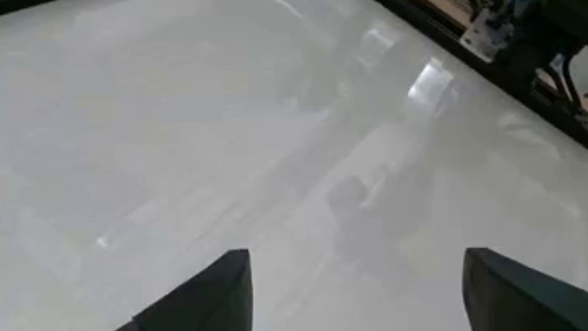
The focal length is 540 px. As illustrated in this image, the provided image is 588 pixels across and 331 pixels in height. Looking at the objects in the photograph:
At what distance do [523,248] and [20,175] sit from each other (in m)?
0.42

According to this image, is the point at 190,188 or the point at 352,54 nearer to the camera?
the point at 190,188

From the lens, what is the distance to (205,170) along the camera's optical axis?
399 millimetres

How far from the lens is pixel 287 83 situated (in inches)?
20.54

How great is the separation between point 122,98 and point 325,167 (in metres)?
0.17

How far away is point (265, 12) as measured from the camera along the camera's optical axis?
23.53 inches

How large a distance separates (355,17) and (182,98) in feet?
1.04

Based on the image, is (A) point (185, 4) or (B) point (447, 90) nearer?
(A) point (185, 4)

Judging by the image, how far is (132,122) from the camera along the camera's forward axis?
0.40m

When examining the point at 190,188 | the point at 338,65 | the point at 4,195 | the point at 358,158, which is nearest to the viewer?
the point at 4,195

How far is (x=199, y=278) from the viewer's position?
91 mm

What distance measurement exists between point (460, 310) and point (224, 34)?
0.34m

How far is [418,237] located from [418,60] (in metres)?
0.29

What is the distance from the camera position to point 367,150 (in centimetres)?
50.1

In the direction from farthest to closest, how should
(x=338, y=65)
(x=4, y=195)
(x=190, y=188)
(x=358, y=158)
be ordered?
1. (x=338, y=65)
2. (x=358, y=158)
3. (x=190, y=188)
4. (x=4, y=195)

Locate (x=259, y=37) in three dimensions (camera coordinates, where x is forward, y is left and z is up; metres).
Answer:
(0.557, 0.035, 0.131)

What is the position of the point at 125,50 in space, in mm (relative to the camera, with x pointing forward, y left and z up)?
(458, 141, 96)

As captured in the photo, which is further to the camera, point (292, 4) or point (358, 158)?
point (292, 4)

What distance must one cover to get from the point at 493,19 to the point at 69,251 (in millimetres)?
585

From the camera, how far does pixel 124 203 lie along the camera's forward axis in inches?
13.73

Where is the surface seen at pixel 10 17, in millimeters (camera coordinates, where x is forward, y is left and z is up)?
(427, 221, 115)

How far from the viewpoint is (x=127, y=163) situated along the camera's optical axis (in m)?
0.37

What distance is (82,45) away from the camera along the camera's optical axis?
0.44 metres
